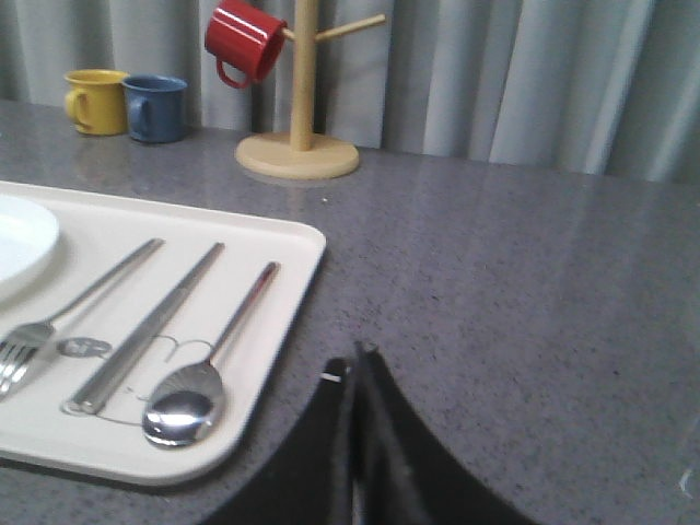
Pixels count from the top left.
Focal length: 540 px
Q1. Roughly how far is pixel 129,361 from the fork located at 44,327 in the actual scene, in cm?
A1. 5.2 cm

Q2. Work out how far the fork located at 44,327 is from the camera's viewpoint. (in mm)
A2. 310 mm

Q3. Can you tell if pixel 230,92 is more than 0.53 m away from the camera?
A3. yes

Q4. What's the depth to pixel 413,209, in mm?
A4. 544 mm

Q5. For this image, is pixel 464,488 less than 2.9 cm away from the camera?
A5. no

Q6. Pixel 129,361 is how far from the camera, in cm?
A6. 30.9 cm

